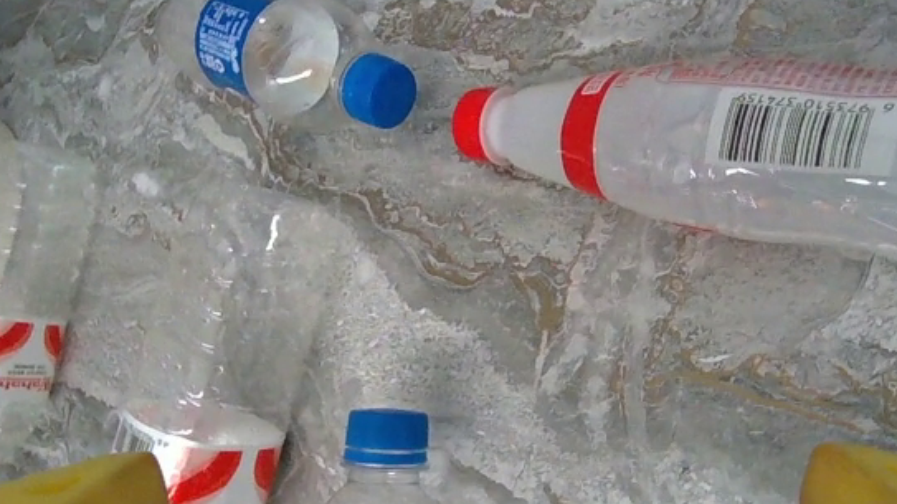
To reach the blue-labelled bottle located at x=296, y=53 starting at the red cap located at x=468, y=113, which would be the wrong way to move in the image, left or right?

Right.

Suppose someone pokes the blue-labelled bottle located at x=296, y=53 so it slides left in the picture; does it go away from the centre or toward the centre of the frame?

Away from the centre.

